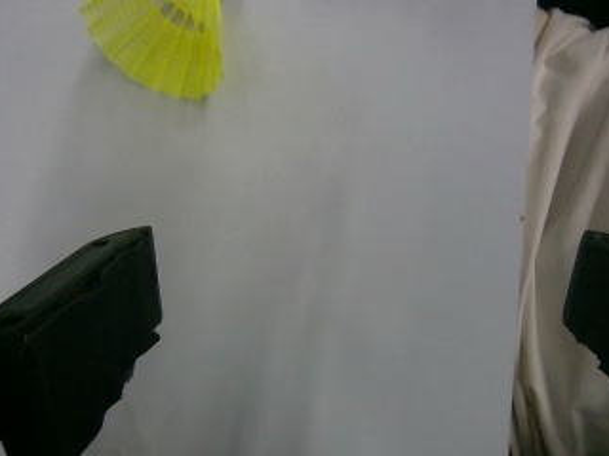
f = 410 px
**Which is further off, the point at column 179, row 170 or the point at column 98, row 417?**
Probably the point at column 179, row 170.

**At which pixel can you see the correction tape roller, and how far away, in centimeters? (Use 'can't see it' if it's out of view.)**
can't see it

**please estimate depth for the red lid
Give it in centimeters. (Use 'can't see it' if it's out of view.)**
can't see it

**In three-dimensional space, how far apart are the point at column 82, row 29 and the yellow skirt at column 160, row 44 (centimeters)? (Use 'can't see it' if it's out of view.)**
That's roughly 4.6 centimeters.

